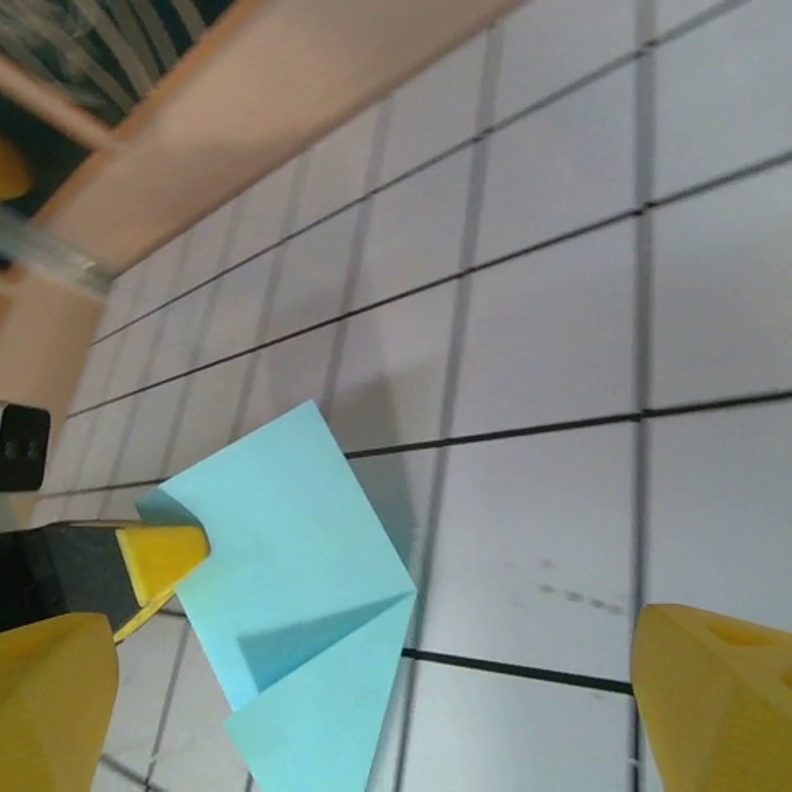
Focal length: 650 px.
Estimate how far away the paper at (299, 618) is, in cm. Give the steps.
Actual span ≈ 14.8 cm
Edge pixels: (211, 456), (374, 754)
Span in the image = √((374 - 211)² + (754 - 456)²) = 340 px
Depth = focal length · actual span / span in the image = 650 · 14.8 / 340 = 28.3 cm
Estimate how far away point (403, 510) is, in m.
0.33
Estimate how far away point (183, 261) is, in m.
0.69
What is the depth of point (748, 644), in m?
0.07
